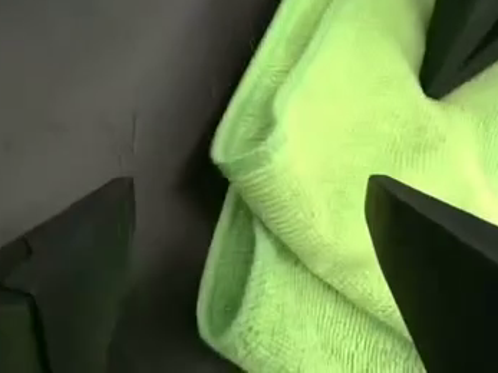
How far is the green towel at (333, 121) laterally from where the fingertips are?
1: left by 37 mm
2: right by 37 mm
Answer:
2: right by 37 mm
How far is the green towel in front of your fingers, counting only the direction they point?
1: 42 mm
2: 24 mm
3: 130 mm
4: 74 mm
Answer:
4: 74 mm
